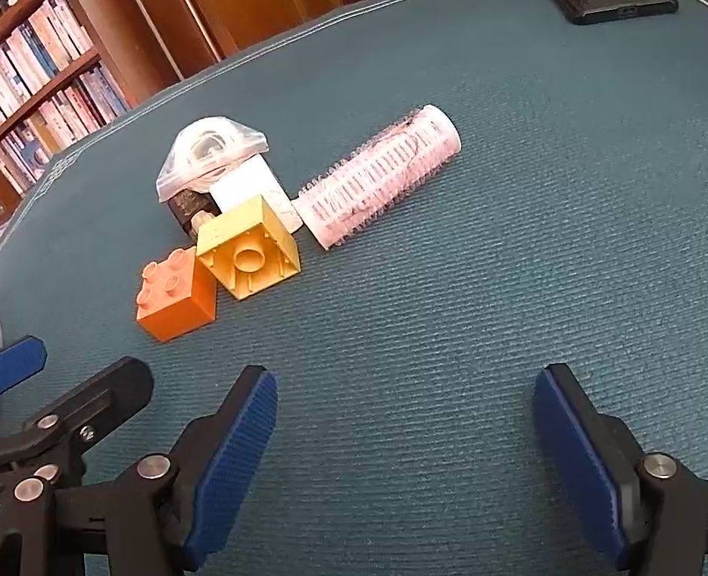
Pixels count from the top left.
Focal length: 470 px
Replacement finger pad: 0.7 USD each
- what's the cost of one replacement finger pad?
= 0.7 USD
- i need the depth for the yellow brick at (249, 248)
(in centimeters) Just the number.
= 17.8
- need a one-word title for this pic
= Clutter
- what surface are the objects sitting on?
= a dark teal, ribbed fabric-like surface
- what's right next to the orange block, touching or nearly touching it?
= the yellow block
